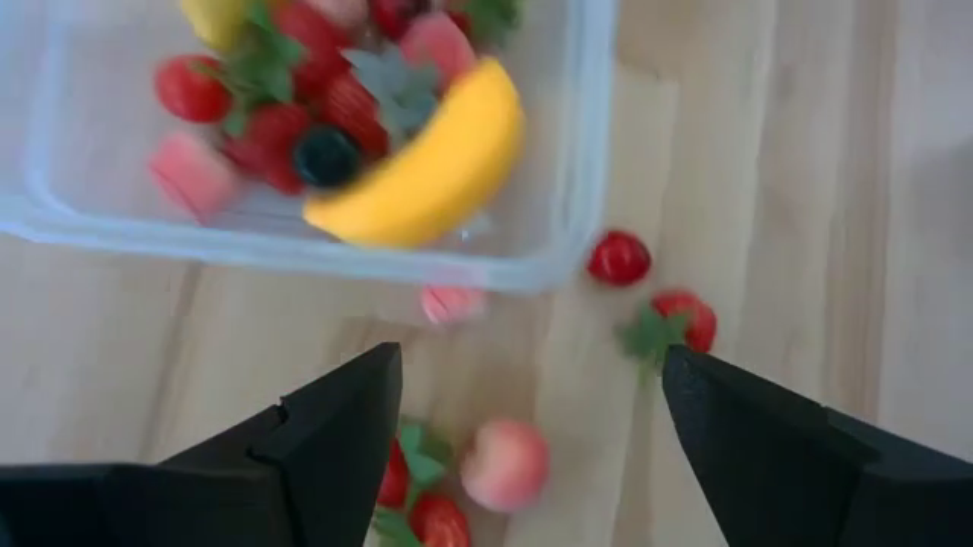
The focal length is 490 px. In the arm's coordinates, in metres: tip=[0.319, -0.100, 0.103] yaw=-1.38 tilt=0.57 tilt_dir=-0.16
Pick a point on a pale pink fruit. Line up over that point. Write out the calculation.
Pale pink fruit: pixel (505, 465)
Spot straight below the gripper: (461, 367)
Gap right in the picture ~ 0.013 m
Gap up in the picture ~ -0.036 m
Picture right, in the arm's axes = (cos(yaw), sin(yaw)) = (cos(-1.38), sin(-1.38)) = (0.190, -0.982)
Picture up, in the arm's axes = (-sin(yaw), cos(yaw)) = (0.982, 0.190)
Move = gap right * picture right + gap up * picture up = 0.013 * (0.190, -0.982) + (-0.036) * (0.982, 0.190) = (-0.033, -0.020) m
Goal = tip + move = (0.319, -0.100) + (-0.033, -0.020) = (0.286, -0.120) m
Distance to move = sqrt((-0.033)**2 + (-0.020)**2) = 0.039 m
Lined up before moving (within 0.02 m)? 0.039 >= 0.02, so no
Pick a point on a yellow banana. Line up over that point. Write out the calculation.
Yellow banana: pixel (418, 160)
Spot straight below the gripper: (461, 367)
Gap right in the picture ~ -0.023 m
Gap up in the picture ~ 0.081 m
Picture right, in the arm's axes = (cos(yaw), sin(yaw)) = (cos(-1.38), sin(-1.38)) = (0.190, -0.982)
Picture up, in the arm's axes = (-sin(yaw), cos(yaw)) = (0.982, 0.190)
Move = gap right * picture right + gap up * picture up = -0.023 * (0.190, -0.982) + 0.081 * (0.982, 0.190) = (0.075, 0.038) m
Goal = tip + move = (0.319, -0.100) + (0.075, 0.038) = (0.394, -0.062) m
Distance to move = sqrt(0.075**2 + 0.038**2) = 0.084 m
Lined up before moving (within 0.02 m)? 0.084 >= 0.02, so no
